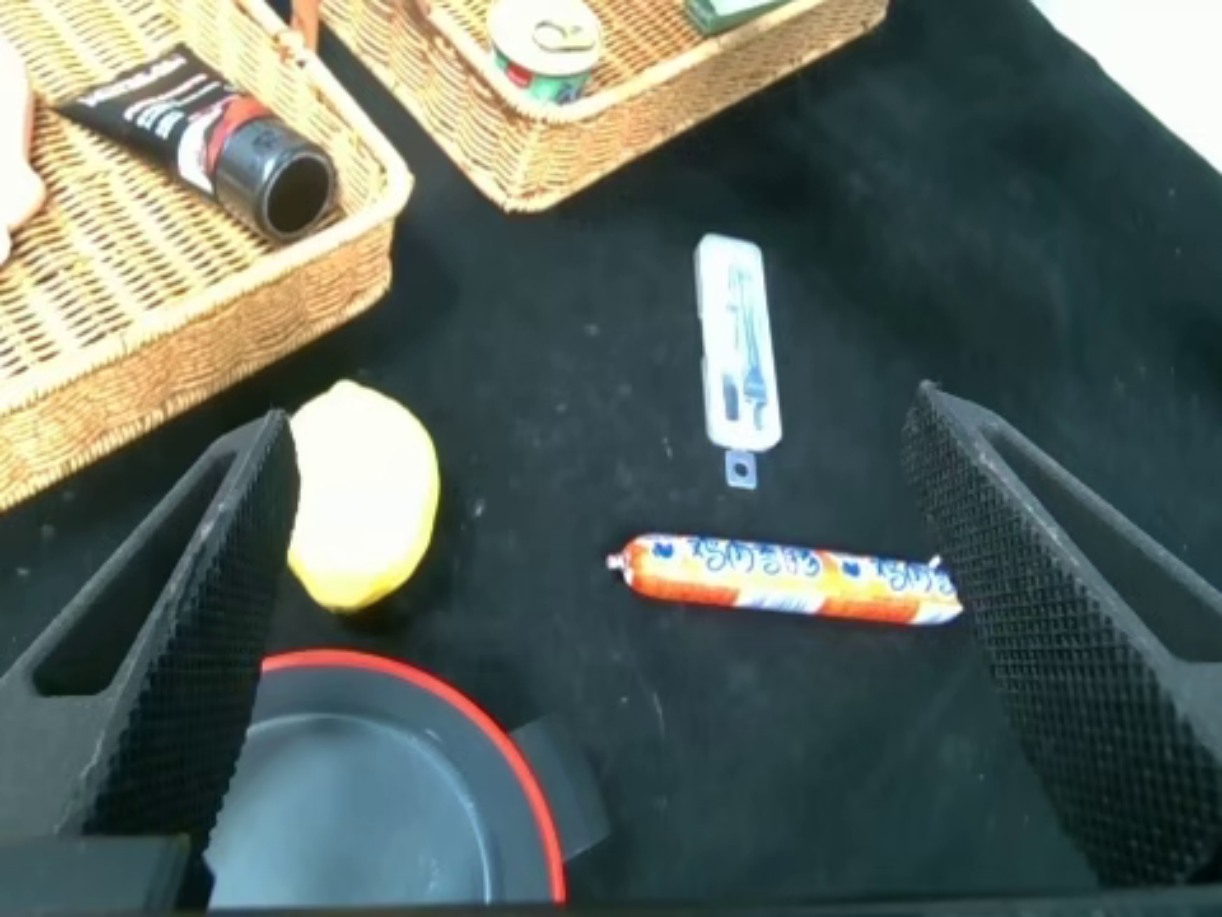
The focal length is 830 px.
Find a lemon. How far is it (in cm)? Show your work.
Location: (362, 497)
Edge pixels: (364, 385), (364, 610)
Size in pixels = 610 − 385 = 225 px
Physical size ≈ 8.4 cm
Distance = focal length × physical size ÷ size in pixels = 830 × 8.4 ÷ 225 = 31.0 cm
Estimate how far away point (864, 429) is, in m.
0.438
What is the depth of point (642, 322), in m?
0.432
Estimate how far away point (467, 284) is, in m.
0.413
